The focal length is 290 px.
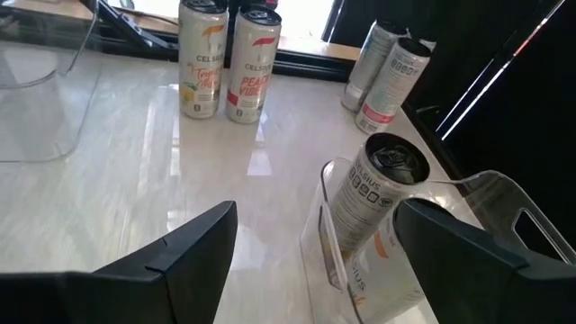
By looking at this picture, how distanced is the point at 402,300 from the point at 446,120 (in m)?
1.08

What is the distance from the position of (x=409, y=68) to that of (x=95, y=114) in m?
0.44

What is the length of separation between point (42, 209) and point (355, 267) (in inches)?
12.08

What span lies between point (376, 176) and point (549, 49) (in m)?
0.91

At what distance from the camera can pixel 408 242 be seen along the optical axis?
9.8 centimetres

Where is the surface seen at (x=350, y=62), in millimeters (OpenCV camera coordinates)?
(130, -228, 660)

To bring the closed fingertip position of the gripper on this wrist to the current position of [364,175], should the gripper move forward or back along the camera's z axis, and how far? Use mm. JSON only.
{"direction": "forward", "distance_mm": 113}

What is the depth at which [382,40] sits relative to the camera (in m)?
0.45

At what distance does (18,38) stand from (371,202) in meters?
0.56

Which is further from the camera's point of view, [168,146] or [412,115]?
[412,115]

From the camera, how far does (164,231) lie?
0.31m

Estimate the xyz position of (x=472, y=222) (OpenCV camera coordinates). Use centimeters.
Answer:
(27.2, 9.1, 43.6)

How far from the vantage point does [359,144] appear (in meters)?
0.50

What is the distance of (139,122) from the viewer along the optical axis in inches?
15.49

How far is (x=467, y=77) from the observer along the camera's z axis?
38.16 inches

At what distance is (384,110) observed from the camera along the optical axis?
1.569ft

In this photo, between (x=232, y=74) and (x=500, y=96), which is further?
(x=500, y=96)

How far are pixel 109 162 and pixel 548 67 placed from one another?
1051mm

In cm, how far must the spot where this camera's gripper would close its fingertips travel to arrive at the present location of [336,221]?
16.4

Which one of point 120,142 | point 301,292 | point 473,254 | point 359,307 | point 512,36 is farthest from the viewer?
point 512,36

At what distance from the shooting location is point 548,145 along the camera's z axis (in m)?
0.79

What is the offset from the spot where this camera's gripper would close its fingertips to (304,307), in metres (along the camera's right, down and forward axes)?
(0.001, 0.129, 0.186)

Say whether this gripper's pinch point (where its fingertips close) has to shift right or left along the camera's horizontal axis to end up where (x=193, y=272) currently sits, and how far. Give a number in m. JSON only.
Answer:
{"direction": "left", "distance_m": 0.035}

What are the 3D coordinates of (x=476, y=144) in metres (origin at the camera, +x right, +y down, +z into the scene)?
(0.629, -0.062, 0.988)

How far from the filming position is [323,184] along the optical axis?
0.26 meters

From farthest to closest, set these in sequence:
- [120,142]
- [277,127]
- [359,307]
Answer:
1. [277,127]
2. [120,142]
3. [359,307]

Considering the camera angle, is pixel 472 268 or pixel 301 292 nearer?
pixel 472 268
